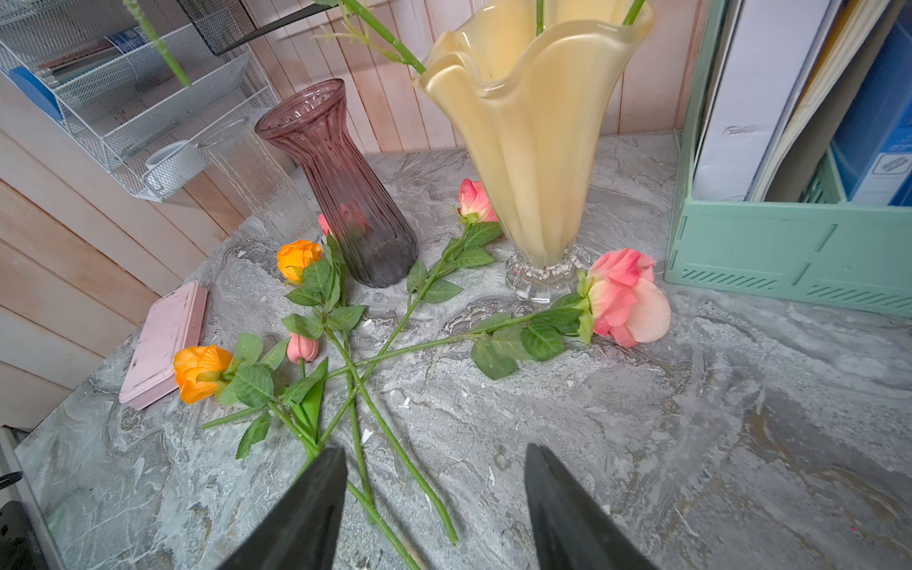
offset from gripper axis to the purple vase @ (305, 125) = Left 12 centimetres / up 8 centimetres.
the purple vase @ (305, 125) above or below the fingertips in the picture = Above.
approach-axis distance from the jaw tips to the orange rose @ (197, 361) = 24 centimetres.
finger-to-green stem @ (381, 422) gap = 23 centimetres.
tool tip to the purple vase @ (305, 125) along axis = 26 centimetres.
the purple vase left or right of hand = Left.
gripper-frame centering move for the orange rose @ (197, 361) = Left 29 centimetres / down 16 centimetres.
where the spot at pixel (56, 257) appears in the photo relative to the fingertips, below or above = Above.
